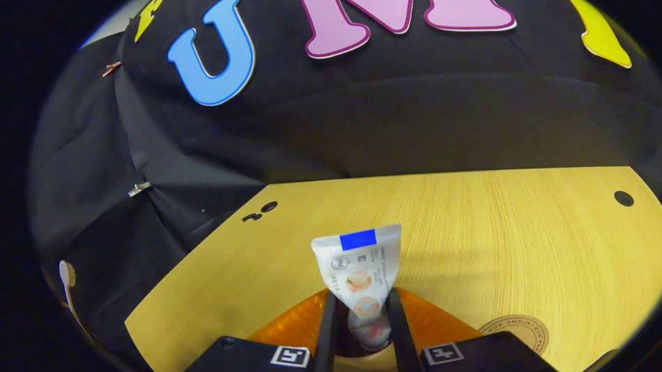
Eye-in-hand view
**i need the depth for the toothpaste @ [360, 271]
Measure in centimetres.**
11.6 cm

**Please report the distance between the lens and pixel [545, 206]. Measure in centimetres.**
22.8 cm

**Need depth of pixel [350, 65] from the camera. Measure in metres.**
0.338 m

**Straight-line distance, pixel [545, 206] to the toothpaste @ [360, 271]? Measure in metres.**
0.338 m

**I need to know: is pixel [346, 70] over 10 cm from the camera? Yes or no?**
Yes

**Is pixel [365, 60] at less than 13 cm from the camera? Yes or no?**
No

